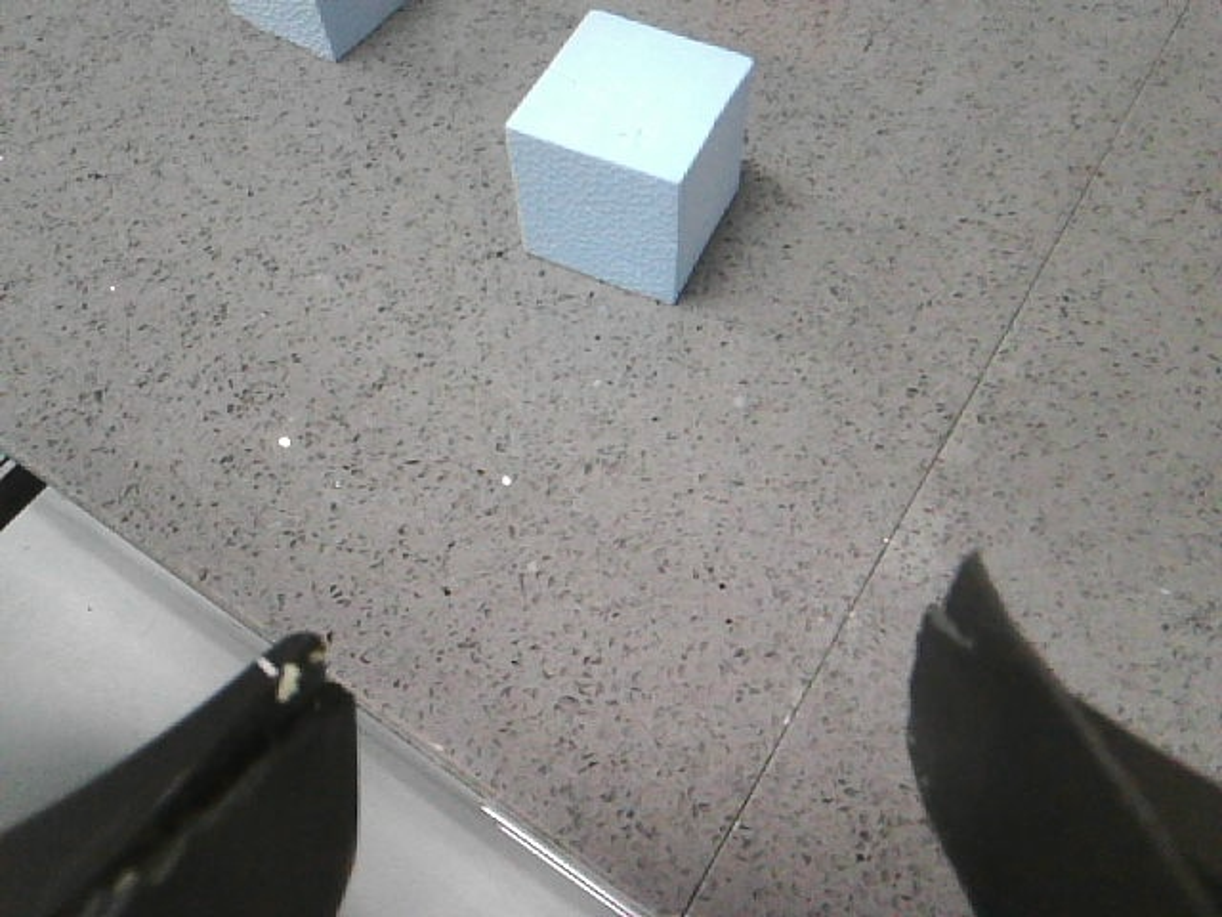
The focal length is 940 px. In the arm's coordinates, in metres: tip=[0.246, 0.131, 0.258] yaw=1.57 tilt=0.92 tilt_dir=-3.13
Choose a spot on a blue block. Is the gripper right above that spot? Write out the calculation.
Blue block: pixel (625, 134)
Going straight down, the gripper lands at: (642, 870)
Error right in the picture ~ 0.002 m
Error up in the picture ~ 0.194 m
Picture right, in the arm's axes = (cos(yaw), sin(yaw)) = (cos(1.57), sin(1.57)) = (0.001, 1.000)
Picture up, in the arm's axes = (-sin(yaw), cos(yaw)) = (-1.000, 0.001)
Move = error right * picture right + error up * picture up = 0.002 * (0.001, 1.000) + 0.194 * (-1.000, 0.001) = (-0.194, 0.002) m
Target = tip + move = (0.246, 0.131) + (-0.194, 0.002) = (0.052, 0.133) m
Distance to move = sqrt((-0.194)**2 + 0.002**2) = 0.194 m
Lined up (within 0.02 m)? 0.194 >= 0.02, so no
